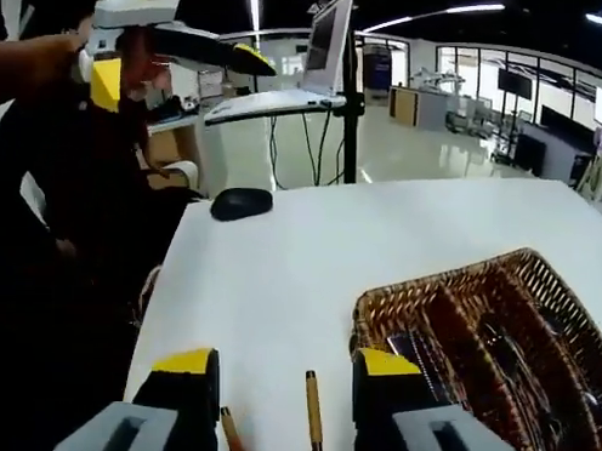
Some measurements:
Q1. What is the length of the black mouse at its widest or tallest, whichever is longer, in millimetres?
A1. 100

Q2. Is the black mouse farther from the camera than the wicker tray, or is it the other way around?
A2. black mouse

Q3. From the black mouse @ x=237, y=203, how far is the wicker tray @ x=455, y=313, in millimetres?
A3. 327

